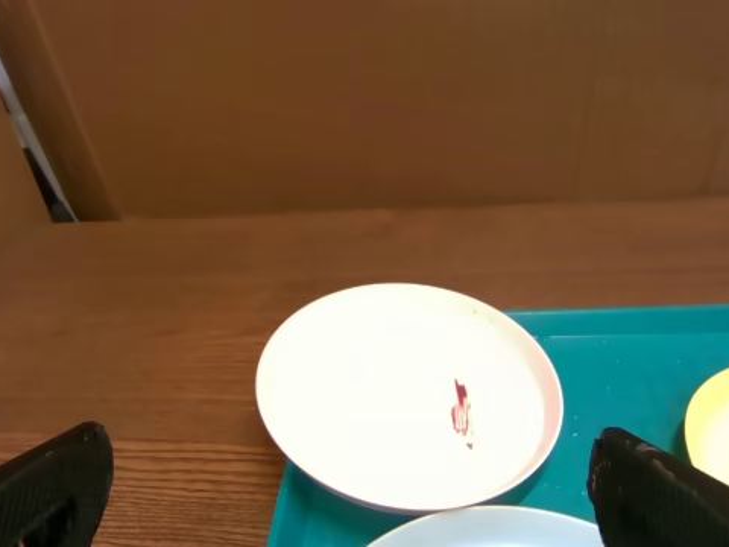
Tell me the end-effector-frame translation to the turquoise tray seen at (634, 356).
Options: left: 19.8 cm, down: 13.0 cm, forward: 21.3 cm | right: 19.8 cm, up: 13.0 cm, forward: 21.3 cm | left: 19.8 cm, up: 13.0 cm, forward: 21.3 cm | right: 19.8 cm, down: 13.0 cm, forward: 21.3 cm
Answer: right: 19.8 cm, down: 13.0 cm, forward: 21.3 cm
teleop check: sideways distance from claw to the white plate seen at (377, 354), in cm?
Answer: right: 1.8 cm
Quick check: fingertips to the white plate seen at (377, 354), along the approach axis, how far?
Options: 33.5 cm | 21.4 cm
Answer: 21.4 cm
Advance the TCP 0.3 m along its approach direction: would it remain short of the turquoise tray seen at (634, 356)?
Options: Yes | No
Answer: No
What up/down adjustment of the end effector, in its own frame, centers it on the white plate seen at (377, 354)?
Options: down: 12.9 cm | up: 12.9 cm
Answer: down: 12.9 cm
